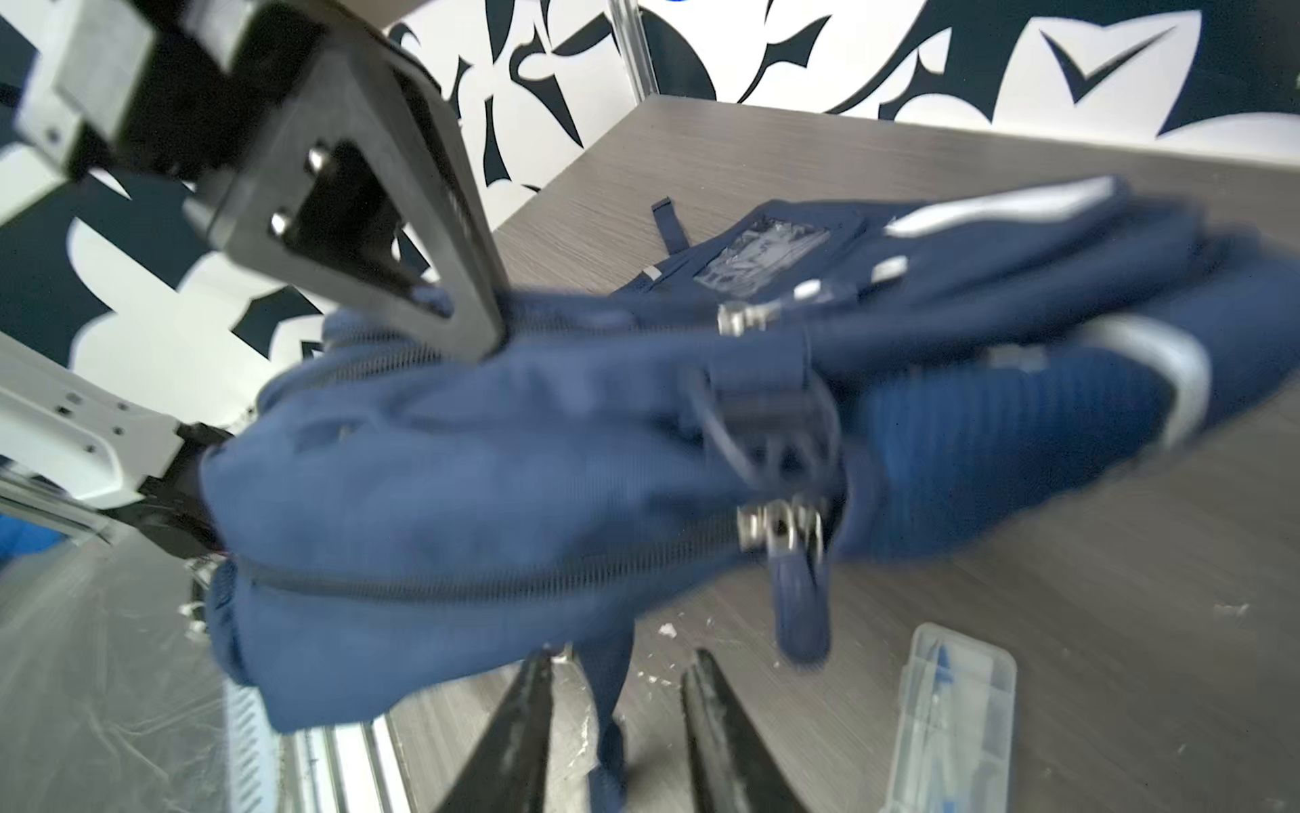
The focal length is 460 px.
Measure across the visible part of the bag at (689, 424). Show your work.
Physical size ≈ 31.9 cm
Edge pixels: (262, 694), (1072, 183)
Apparent size = √((1072 - 262)² + (694 - 183)²) = 958 px
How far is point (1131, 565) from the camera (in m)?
0.232
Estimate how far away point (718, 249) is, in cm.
44.7
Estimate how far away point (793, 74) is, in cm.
59.0
